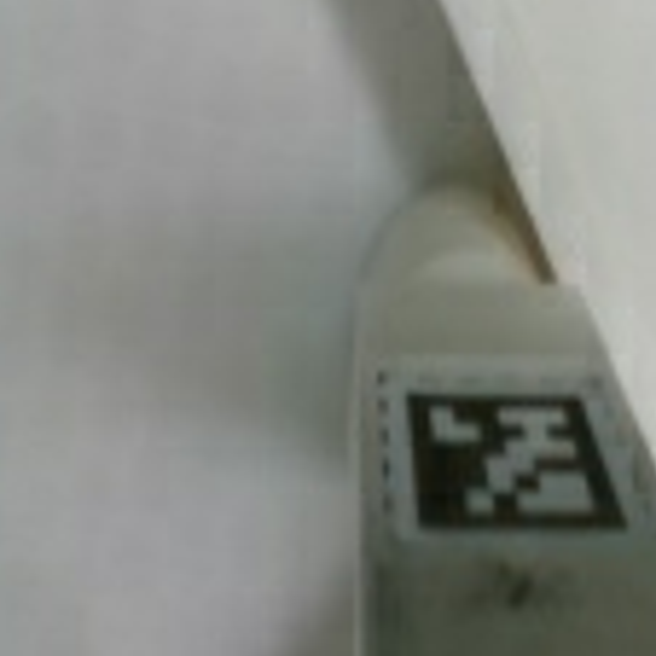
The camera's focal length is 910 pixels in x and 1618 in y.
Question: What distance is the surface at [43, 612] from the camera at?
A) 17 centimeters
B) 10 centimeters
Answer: A)

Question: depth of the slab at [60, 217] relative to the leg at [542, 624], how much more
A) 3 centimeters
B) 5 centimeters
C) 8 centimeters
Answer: C)

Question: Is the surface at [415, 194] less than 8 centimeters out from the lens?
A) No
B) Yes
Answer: A)

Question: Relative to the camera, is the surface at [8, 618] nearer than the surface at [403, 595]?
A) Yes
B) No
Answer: B)

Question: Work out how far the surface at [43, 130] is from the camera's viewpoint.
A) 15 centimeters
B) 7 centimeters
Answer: A)

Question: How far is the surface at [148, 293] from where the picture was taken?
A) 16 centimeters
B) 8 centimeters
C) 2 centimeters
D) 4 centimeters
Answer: A)

